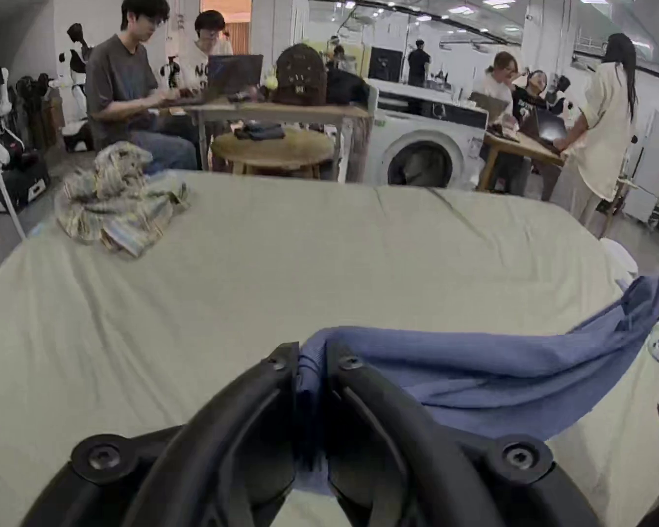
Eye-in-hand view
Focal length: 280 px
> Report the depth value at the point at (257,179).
837 mm
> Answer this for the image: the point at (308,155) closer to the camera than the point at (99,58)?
no
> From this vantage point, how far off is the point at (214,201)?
697 mm
